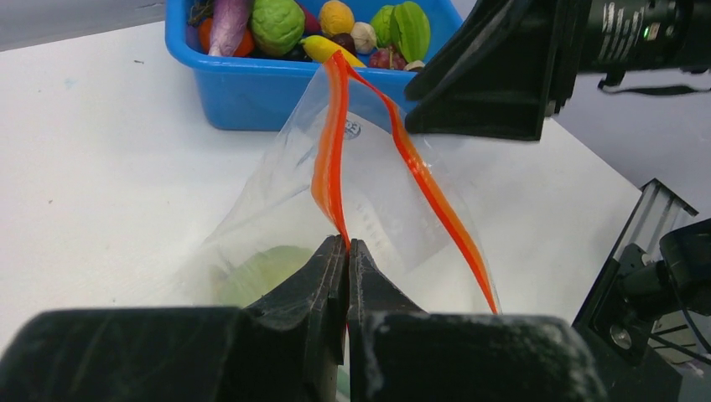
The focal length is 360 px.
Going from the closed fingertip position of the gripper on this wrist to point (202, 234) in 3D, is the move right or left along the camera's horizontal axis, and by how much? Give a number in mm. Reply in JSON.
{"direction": "left", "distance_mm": 161}

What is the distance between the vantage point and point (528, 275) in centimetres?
48.1

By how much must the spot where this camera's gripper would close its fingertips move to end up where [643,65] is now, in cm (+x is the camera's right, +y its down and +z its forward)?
(17.6, -10.1, 6.7)

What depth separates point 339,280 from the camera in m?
0.105

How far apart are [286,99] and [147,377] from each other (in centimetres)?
41.9

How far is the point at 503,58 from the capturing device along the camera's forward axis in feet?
0.664

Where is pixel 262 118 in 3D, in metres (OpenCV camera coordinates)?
(-0.121, -0.107, 0.448)

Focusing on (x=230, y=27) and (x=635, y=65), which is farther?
(x=230, y=27)

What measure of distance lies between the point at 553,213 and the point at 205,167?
0.503 metres

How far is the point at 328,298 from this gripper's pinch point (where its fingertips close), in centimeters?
6.2

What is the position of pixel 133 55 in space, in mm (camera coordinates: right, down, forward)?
(-304, -201, 483)

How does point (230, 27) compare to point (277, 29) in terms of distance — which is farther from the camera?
point (277, 29)

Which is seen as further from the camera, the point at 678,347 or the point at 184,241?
the point at 678,347

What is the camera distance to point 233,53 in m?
0.412

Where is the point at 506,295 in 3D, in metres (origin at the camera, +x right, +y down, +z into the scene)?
(0.182, 0.113, 0.453)

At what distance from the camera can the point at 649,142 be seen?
0.661m

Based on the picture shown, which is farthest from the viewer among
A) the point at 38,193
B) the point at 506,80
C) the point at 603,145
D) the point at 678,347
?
the point at 603,145

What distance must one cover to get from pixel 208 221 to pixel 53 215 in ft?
0.457

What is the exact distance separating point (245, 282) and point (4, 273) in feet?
0.659

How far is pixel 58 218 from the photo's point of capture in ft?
1.134

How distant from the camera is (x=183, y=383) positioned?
30mm

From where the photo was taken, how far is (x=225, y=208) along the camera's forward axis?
40.3 cm

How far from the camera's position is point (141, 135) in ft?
1.381

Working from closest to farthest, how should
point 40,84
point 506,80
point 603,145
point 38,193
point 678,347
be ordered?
point 506,80, point 38,193, point 40,84, point 678,347, point 603,145

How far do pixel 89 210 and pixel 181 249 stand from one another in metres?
0.098

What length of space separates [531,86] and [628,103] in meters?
0.603

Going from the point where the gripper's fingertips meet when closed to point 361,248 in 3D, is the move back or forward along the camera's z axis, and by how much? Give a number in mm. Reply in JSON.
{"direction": "back", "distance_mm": 21}
